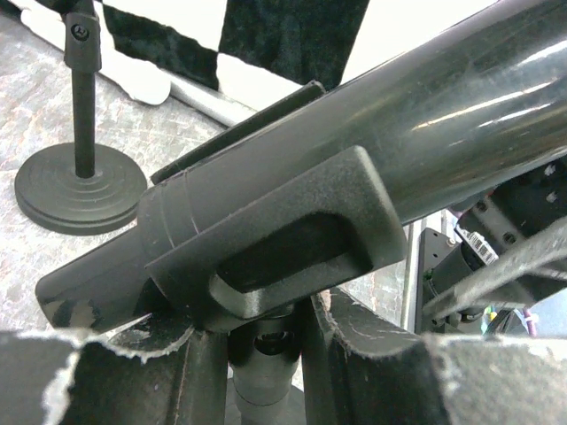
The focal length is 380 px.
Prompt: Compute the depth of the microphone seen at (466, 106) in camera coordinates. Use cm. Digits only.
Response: 6.9

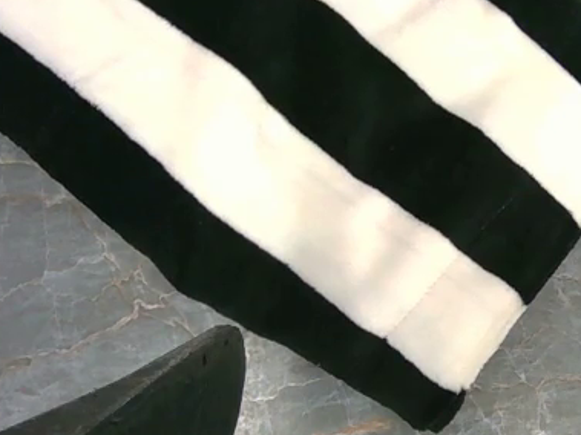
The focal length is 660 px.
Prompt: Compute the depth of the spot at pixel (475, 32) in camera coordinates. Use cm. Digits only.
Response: 32.2

